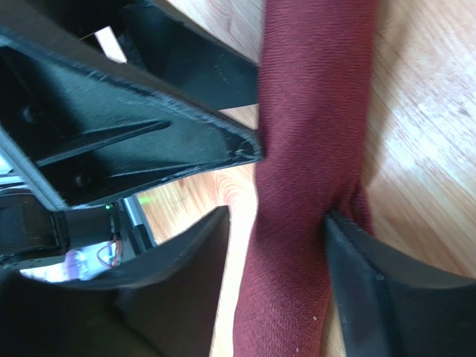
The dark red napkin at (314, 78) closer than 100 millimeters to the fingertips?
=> yes
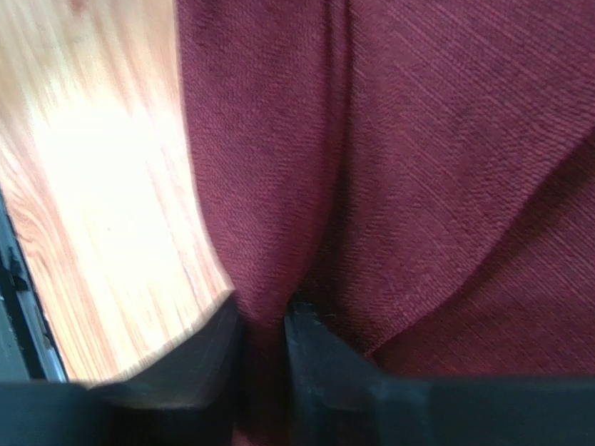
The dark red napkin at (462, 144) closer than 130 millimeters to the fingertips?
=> yes
